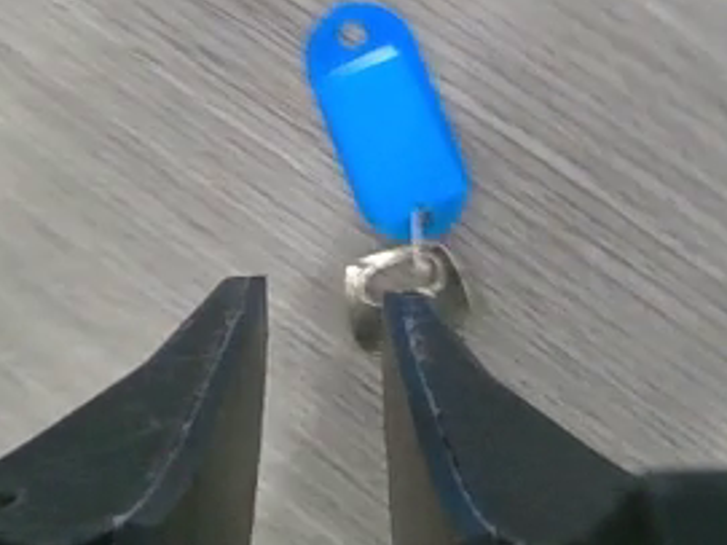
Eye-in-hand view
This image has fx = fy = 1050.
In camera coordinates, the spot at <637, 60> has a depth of 8.0 inches.
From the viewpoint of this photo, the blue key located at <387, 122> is 7.9 inches away.
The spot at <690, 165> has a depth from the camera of 8.0 inches.
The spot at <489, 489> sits 3.1 inches from the camera.
